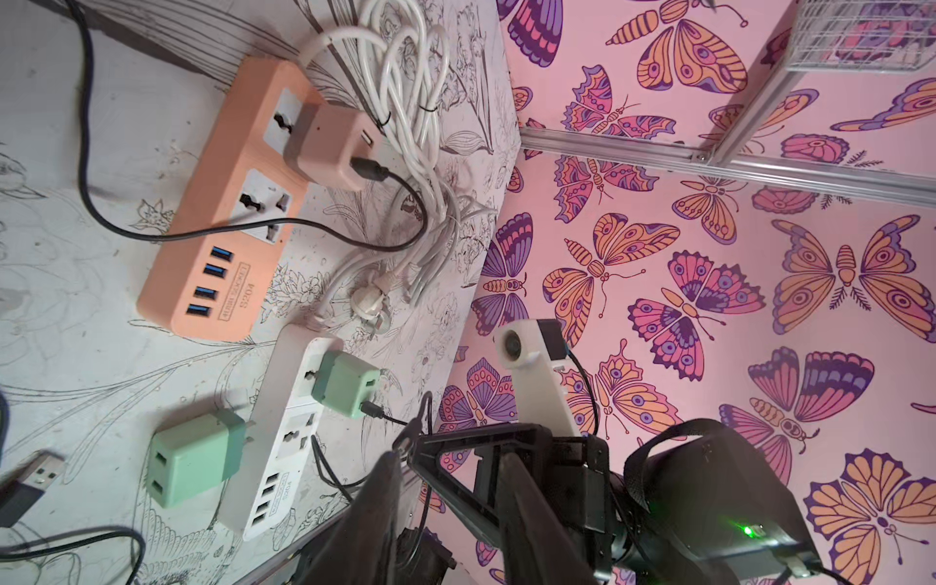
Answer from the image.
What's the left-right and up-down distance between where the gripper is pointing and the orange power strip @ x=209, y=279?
left: 13.4 cm; up: 1.0 cm

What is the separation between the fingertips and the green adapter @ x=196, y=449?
~19.8 cm

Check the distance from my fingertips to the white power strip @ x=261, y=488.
~24.1 cm

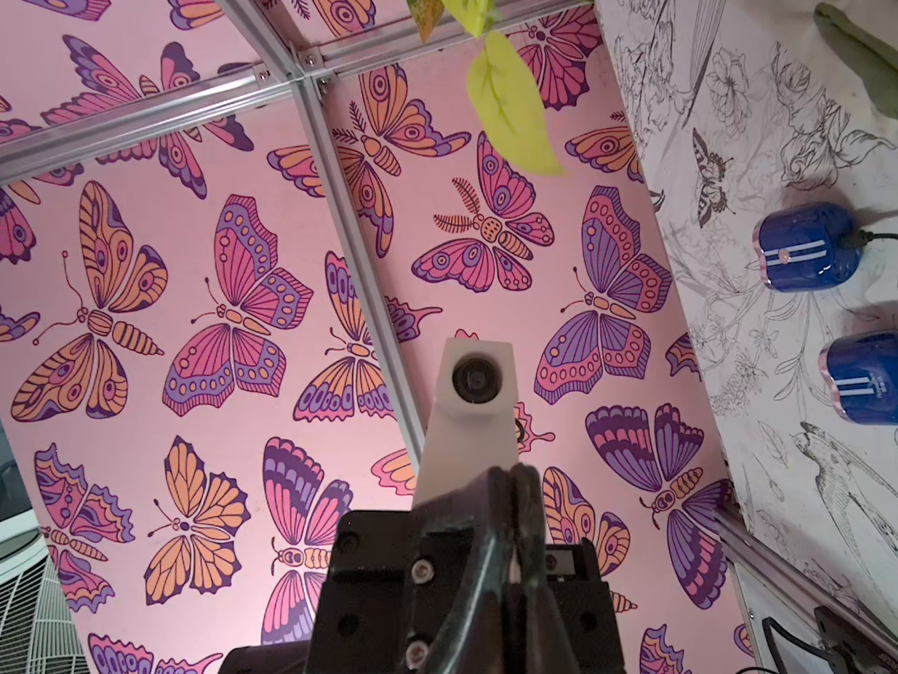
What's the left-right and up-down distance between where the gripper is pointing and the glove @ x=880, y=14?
right: 18.1 cm; up: 12.5 cm

